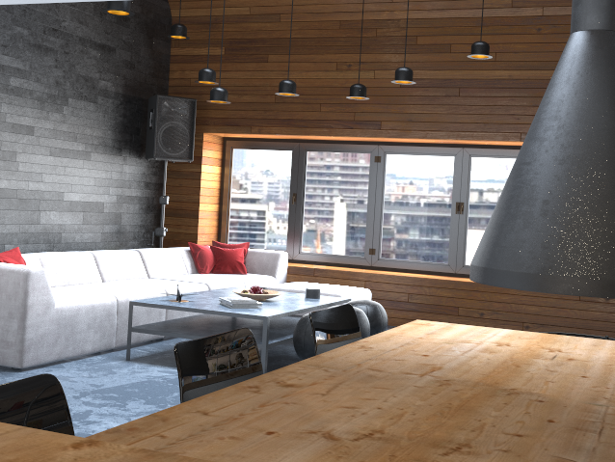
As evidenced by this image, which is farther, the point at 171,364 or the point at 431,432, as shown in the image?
the point at 171,364

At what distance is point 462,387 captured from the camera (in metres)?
2.36

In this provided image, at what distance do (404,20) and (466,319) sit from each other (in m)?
3.15

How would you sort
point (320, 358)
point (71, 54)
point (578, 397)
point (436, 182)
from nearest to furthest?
point (578, 397) → point (320, 358) → point (71, 54) → point (436, 182)

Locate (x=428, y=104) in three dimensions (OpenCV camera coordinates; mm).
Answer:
(1247, -1302, 8738)

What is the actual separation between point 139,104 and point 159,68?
1.87 feet

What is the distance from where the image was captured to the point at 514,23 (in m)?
8.38

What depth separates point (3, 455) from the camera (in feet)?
2.93

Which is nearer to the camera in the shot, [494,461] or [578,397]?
[494,461]

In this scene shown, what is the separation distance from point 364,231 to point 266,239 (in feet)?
4.01

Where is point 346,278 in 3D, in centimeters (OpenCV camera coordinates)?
(42, 50, 911)

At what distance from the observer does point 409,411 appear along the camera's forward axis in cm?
204

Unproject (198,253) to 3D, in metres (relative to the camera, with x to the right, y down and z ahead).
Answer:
(-1.12, 0.23, 8.87)

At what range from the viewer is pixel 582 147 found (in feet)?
13.7

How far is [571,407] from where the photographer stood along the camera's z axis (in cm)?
217

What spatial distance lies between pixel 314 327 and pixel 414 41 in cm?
632

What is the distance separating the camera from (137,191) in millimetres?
9573

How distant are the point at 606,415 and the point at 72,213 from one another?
7.23 metres

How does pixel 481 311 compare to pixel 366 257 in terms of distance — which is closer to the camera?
pixel 481 311

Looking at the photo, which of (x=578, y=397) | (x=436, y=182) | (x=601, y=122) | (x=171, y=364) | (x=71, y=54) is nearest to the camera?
(x=578, y=397)

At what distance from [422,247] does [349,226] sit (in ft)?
2.91

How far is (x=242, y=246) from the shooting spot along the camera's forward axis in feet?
30.5

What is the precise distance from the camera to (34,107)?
26.3 ft
